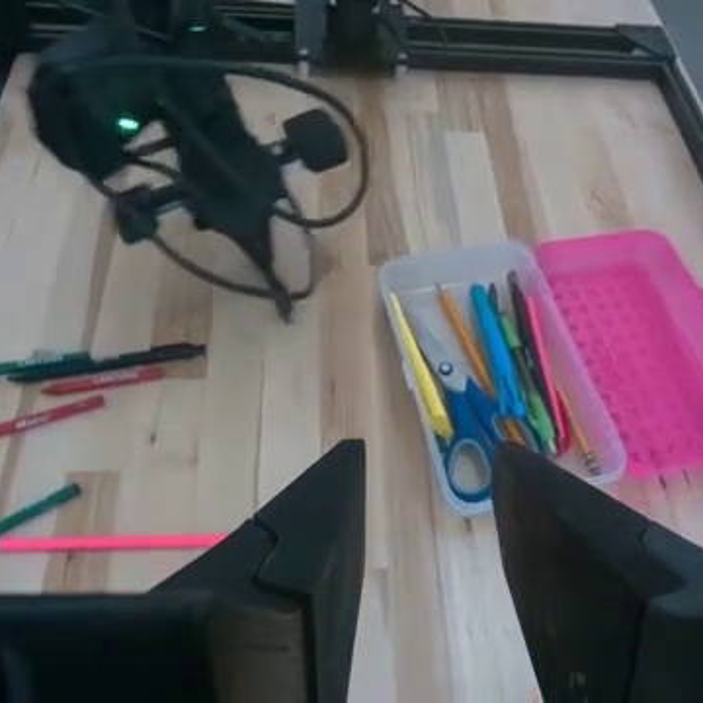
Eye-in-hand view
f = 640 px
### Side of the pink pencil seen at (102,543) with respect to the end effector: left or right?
The pink pencil seen at (102,543)? left.

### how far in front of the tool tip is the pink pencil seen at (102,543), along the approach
247mm along the approach axis.

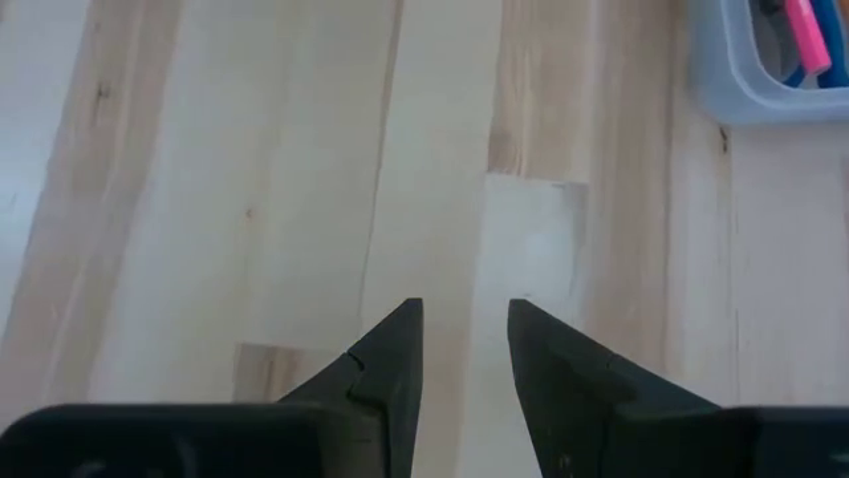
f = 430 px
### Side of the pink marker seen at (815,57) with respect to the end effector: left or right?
The pink marker seen at (815,57)? right.

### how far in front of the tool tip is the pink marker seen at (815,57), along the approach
80mm along the approach axis.

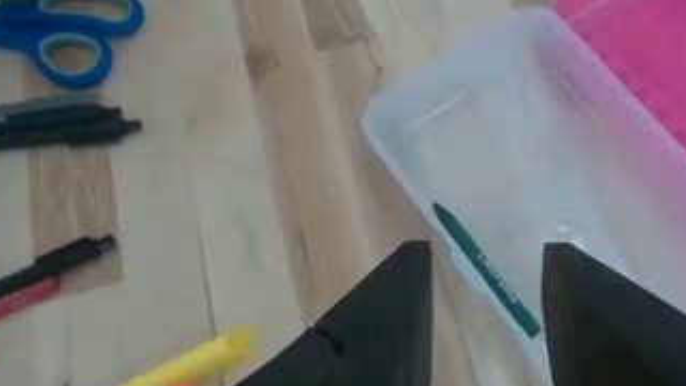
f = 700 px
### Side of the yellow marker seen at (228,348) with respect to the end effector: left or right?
The yellow marker seen at (228,348)? left.

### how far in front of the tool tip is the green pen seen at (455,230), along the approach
246mm along the approach axis.

